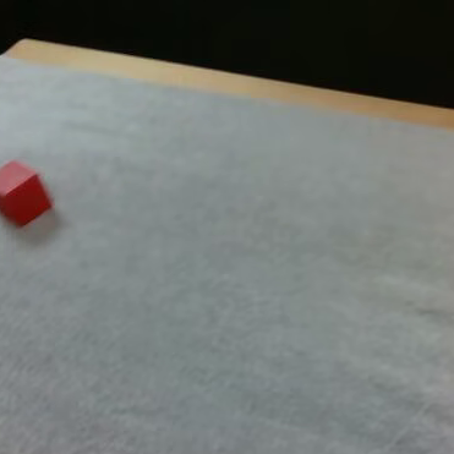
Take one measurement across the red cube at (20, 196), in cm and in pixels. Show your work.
Physical span: about 5.5 cm
Edge pixels: (1, 167), (35, 217)
Apparent span = sqrt((35 - 1)^2 + (217 - 167)^2) = 60 px
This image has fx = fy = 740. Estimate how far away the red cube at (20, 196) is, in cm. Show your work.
Distance from the camera = focal length * physical span / apparent span = 740 * 5.5 / 60 = 67.8 cm
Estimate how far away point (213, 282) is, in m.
0.616
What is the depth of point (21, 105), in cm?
82.9
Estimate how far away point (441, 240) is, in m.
0.615
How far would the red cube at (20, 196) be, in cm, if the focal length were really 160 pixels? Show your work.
Distance from the camera = focal length * physical span / apparent span = 160 * 5.5 / 60 = 14.7 cm
